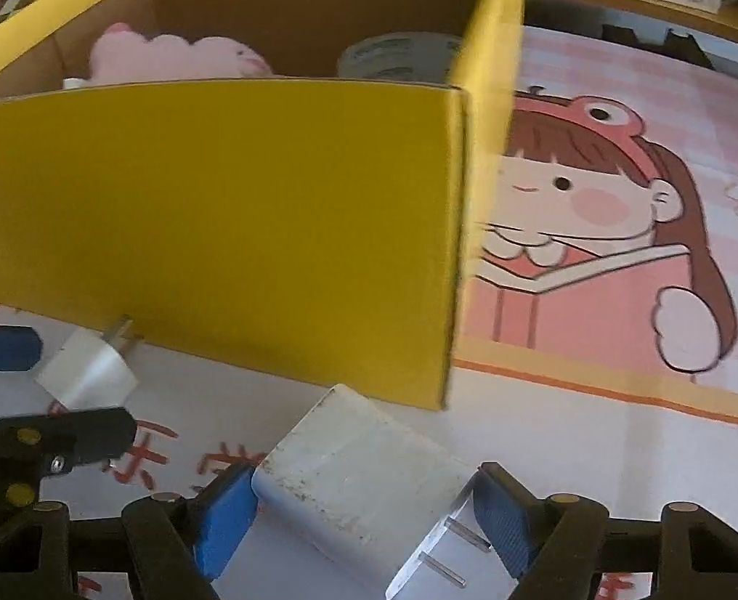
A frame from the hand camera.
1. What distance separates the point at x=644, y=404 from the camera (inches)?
about 6.9 inches
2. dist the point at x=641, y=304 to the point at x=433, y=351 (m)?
about 0.108 meters
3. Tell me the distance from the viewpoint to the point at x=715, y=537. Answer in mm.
about 68 millimeters
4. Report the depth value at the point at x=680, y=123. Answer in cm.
about 29.7 centimeters
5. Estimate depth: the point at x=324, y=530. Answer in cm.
about 11.8 centimeters
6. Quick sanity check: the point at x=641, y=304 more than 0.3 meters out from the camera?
no
